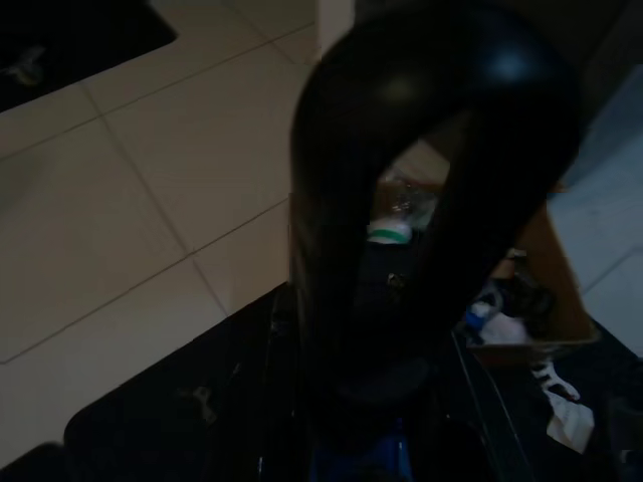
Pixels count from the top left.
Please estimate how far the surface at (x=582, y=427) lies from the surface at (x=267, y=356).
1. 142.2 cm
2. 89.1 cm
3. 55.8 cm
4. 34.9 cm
3. 55.8 cm

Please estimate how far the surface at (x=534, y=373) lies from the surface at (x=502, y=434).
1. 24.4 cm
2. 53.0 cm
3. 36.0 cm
2. 53.0 cm

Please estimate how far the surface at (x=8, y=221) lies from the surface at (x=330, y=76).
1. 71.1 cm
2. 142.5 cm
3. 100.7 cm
3. 100.7 cm

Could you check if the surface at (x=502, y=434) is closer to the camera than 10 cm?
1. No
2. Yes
2. Yes

